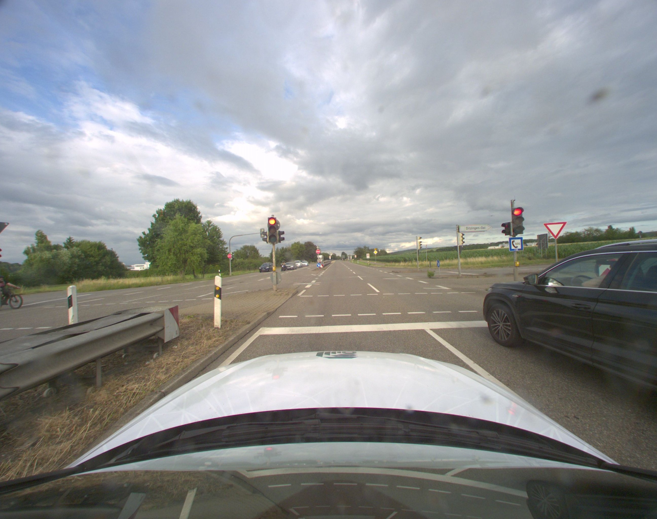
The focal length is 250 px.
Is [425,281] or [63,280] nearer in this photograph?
[425,281]

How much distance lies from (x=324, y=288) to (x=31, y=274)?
92495mm

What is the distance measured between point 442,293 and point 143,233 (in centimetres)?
3967

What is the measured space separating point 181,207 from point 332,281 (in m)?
31.5

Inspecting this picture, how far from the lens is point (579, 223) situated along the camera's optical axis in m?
10.3

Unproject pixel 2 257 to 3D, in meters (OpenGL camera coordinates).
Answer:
(-16.39, 0.01, -12.17)

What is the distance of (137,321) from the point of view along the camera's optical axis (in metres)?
3.34

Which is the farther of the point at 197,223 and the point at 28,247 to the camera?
the point at 28,247

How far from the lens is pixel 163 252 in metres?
31.5

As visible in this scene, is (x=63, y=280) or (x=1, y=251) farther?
(x=63, y=280)

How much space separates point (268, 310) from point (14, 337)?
6095 millimetres

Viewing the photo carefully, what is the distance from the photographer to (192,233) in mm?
32482

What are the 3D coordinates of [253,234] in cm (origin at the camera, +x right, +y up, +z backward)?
(-1168, 346, -3621)

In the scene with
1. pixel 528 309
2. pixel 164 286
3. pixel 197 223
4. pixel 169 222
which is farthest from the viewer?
pixel 197 223

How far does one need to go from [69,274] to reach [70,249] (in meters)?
12.7

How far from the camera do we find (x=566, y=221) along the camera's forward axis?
10.7m

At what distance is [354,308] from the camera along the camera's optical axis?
753 cm

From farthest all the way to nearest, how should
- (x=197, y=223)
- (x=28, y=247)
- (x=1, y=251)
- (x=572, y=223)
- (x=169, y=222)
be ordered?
(x=28, y=247) > (x=197, y=223) > (x=169, y=222) > (x=1, y=251) > (x=572, y=223)

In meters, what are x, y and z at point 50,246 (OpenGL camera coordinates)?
(-79.34, 3.06, -68.92)

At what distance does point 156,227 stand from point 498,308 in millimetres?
40829

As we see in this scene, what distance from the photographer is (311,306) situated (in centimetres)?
814

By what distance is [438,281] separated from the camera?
15672 mm

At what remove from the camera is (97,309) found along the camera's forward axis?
407 inches
